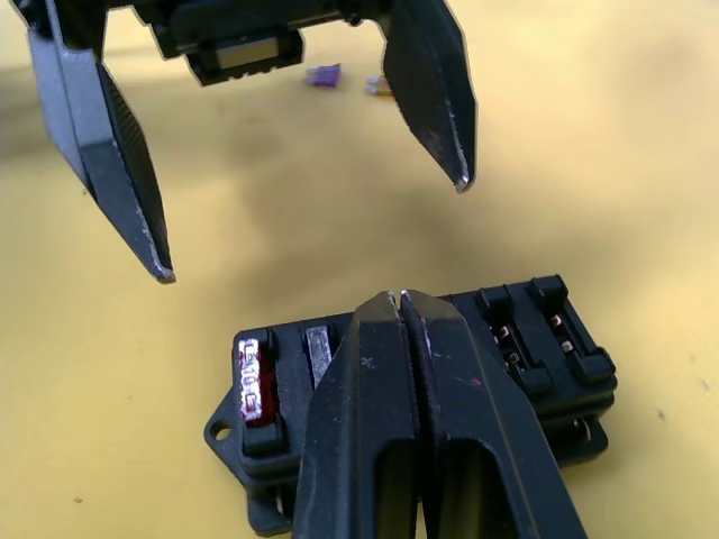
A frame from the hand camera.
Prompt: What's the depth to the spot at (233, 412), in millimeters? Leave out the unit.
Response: 110

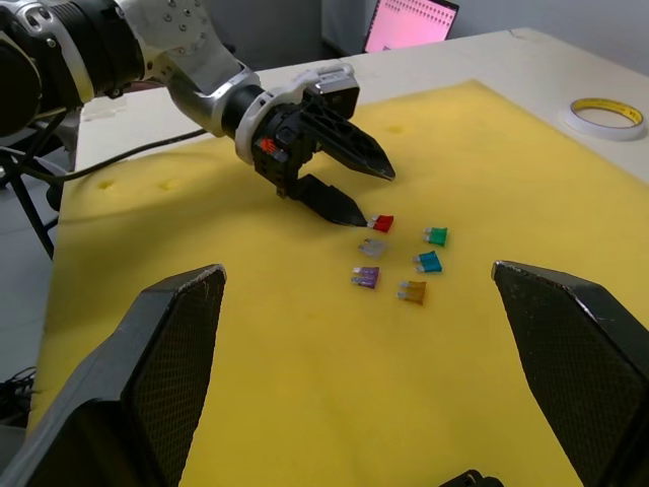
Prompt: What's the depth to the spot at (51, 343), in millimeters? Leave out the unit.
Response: 261

